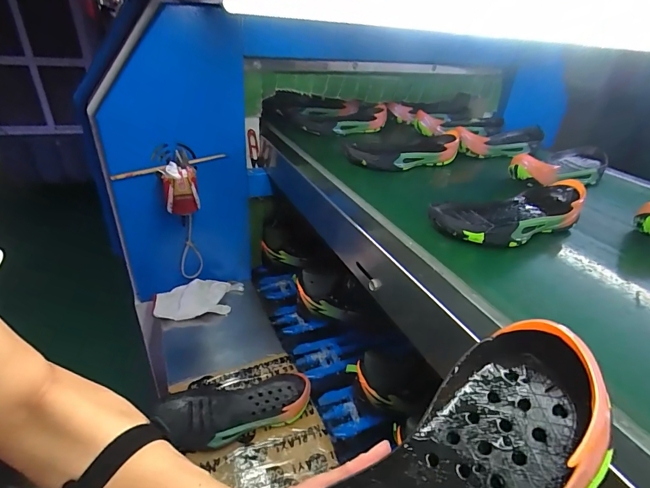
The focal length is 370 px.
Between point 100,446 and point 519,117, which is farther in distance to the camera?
point 519,117

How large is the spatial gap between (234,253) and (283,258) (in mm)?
161

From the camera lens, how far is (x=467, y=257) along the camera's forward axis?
49.8 centimetres

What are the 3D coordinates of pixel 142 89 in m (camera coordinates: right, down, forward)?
(-0.503, -0.424, 1.011)

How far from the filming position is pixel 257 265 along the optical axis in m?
1.096

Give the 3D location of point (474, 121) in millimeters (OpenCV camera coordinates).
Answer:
(411, -336, 1009)

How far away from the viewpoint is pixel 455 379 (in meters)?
0.241

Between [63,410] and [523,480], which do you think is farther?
[63,410]

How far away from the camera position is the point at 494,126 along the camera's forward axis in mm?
950

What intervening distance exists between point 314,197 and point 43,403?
18.24 inches

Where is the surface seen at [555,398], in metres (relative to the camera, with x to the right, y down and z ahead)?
(0.136, 0.091, 0.217)

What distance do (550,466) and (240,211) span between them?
94.9 centimetres

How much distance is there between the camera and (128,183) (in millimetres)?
770

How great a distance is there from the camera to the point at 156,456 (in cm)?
28.5

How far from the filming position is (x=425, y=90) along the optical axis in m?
0.933

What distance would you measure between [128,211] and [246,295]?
0.343 m

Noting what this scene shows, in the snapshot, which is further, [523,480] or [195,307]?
[195,307]

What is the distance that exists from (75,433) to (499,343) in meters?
0.323

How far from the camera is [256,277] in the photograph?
1097mm

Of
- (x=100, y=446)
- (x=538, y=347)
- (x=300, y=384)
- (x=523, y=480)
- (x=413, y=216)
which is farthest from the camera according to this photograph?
(x=413, y=216)

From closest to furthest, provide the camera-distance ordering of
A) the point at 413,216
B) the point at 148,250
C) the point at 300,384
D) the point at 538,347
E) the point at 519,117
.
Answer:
the point at 538,347 → the point at 300,384 → the point at 413,216 → the point at 148,250 → the point at 519,117

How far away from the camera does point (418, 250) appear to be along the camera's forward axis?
1.540 ft

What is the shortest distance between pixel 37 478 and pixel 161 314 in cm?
57.2
